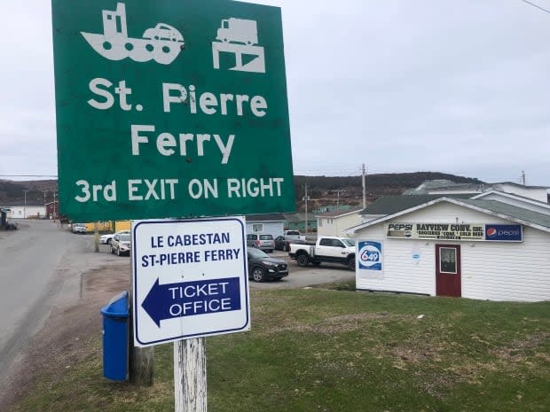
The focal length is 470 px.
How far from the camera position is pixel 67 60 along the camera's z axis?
2133mm

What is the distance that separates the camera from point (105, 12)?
218 cm

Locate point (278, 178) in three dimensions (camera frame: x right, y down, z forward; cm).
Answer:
(2, -15, 254)

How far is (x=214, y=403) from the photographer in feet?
18.0

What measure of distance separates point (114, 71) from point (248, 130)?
0.71 m

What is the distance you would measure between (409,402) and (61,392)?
14.4ft

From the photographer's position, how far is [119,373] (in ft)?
20.7

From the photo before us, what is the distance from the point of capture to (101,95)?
219 centimetres

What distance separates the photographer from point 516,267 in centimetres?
1673

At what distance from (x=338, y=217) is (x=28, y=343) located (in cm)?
5005

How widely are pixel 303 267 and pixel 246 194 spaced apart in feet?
89.1

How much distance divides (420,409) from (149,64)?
471 cm

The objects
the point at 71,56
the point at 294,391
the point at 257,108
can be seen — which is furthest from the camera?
the point at 294,391

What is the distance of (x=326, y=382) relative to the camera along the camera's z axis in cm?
606

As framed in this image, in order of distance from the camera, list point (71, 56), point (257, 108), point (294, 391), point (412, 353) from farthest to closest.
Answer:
point (412, 353) > point (294, 391) > point (257, 108) > point (71, 56)

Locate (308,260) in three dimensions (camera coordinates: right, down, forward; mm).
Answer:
(2060, 3405, 29344)

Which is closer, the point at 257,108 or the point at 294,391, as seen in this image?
the point at 257,108

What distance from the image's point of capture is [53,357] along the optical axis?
8.38 meters

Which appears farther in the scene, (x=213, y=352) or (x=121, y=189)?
(x=213, y=352)

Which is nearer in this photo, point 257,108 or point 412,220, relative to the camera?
point 257,108

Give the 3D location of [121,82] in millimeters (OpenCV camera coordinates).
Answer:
(-721, -577, 2219)

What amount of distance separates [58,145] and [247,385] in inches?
187

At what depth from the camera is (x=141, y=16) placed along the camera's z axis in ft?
7.37
